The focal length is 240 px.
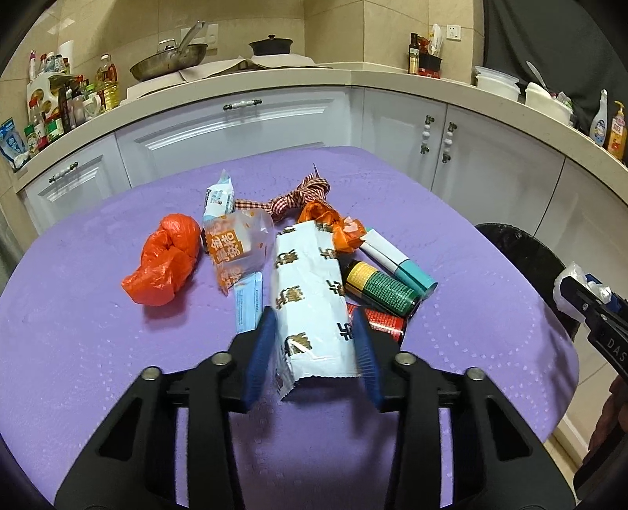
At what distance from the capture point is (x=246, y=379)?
0.236 feet

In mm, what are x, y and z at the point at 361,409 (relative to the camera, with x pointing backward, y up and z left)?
(-114, -87, -26)

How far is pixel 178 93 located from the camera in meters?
0.476

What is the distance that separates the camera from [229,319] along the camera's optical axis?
160 millimetres

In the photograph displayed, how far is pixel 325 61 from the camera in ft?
3.041

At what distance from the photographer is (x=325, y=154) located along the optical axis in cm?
39.8

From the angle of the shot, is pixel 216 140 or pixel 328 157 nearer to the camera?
pixel 328 157

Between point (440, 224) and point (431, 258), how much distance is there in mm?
68

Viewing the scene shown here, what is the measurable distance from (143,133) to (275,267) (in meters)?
0.673

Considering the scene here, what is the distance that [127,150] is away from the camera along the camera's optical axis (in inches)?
19.38

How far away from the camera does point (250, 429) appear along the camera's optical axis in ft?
0.342

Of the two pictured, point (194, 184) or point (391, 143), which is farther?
point (391, 143)

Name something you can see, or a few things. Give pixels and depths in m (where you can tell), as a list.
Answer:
- long white printed wrapper [310, 298]: 0.128 m
- light blue packet [248, 304]: 0.157 m
- orange wrapper [334, 226]: 0.191 m
- clear orange-printed packet [238, 247]
- cluttered countertop [275, 79]: 0.593 m
- orange plastic bag [165, 261]: 0.138 m

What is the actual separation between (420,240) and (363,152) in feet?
0.900

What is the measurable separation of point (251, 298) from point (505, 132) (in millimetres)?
620

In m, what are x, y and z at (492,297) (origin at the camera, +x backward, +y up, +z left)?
(-0.167, -0.038, -0.153)

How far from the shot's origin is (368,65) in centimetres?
75.6

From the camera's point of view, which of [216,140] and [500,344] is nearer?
[500,344]
